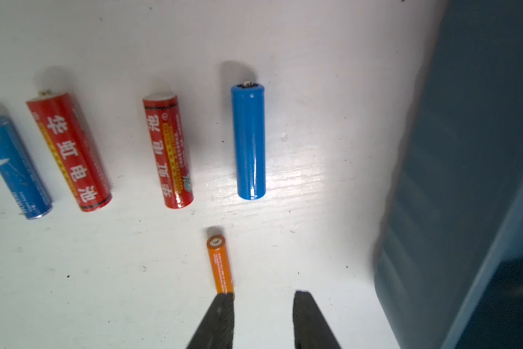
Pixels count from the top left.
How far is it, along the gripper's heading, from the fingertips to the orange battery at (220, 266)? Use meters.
0.038 meters
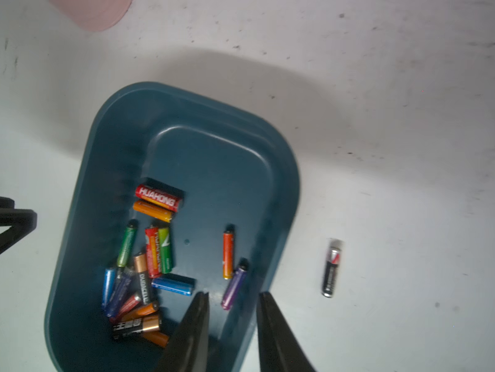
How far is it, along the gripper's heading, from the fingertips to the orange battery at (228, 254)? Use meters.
0.092 meters
